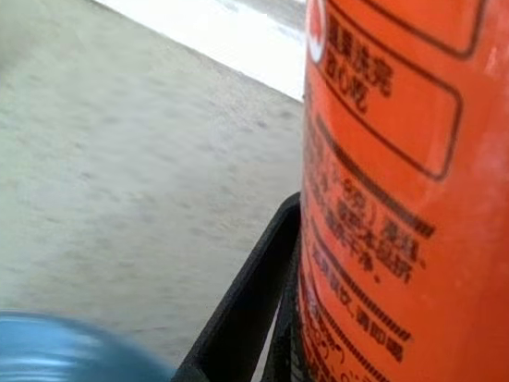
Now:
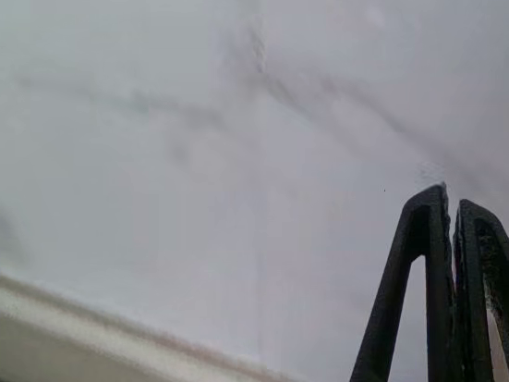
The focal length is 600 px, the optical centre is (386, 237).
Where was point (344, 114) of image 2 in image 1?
out of view
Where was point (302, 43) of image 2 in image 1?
out of view
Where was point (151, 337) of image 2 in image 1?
out of view
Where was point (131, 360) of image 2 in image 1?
out of view
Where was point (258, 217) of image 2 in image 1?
out of view
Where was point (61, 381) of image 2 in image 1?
out of view
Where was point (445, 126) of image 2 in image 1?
out of view
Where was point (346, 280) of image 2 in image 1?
out of view
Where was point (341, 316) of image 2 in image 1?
out of view
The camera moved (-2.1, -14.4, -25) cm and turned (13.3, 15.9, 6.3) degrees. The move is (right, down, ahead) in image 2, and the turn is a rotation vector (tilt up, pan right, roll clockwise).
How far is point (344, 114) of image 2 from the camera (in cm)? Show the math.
In image 1: out of view, so can't triangulate
Estimated depth ~ 28.0 cm
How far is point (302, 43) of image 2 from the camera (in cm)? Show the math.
In image 1: out of view, so can't triangulate
Estimated depth ~ 26.0 cm
